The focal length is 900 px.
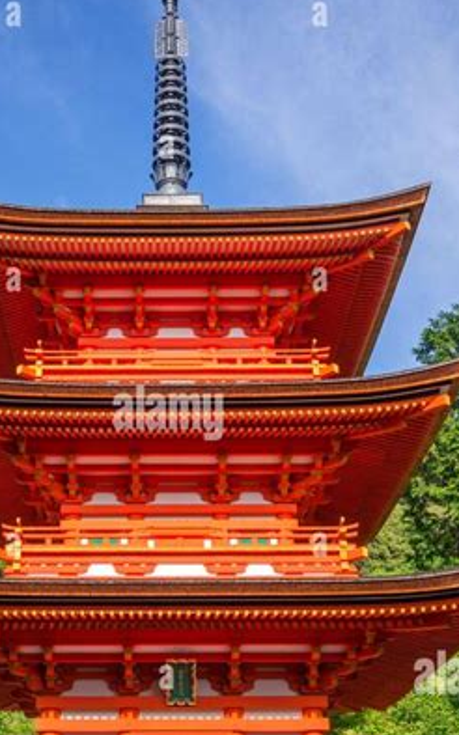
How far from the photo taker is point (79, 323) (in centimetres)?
1666

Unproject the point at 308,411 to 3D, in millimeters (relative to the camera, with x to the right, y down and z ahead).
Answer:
(1236, 695, 14216)

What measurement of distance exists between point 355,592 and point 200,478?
3630 millimetres

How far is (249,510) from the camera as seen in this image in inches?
593

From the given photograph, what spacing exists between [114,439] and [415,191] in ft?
21.7

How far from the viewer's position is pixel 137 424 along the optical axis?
14.3 m

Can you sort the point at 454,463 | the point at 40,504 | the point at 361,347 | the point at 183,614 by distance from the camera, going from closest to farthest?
the point at 183,614, the point at 40,504, the point at 361,347, the point at 454,463

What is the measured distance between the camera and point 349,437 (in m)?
14.9

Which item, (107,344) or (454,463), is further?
(454,463)

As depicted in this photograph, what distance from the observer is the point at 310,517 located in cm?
1685

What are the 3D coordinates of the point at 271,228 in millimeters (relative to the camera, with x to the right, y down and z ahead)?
(706, -2368, 15892)

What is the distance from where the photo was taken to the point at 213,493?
15.0 m

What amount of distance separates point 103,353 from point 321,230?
436 cm

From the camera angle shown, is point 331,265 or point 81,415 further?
point 331,265

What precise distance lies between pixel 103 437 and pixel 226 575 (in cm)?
298

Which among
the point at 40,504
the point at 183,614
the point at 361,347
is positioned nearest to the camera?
the point at 183,614

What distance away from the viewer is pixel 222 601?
40.7ft

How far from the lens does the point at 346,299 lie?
17.6m

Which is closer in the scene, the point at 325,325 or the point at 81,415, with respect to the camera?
the point at 81,415

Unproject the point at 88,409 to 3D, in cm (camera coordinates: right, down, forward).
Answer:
(-220, 65, 1393)

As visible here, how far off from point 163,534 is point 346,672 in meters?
3.60

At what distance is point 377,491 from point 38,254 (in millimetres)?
7846

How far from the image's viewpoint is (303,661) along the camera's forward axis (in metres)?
13.6
